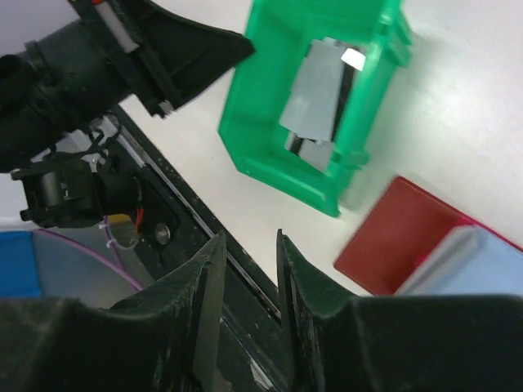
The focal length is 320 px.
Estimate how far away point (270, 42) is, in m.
0.29
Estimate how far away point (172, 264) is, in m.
0.45
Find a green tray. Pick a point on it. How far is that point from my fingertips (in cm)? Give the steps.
Where the fingertips would meet: pixel (250, 240), depth ~ 14.9 cm
Green tray: pixel (282, 28), depth ~ 28.9 cm
Forward = object depth - fingertip depth = 28.9 - 14.9 = 14.0 cm
Right of the fingertips ~ 2.3 cm
Down from the fingertips ~ -17.2 cm
Distance = sqrt(forward**2 + right**2 + down**2) = sqrt(14.0**2 + 2.3**2 + (-17.2)**2) = 22.3 cm
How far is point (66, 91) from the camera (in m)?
0.20
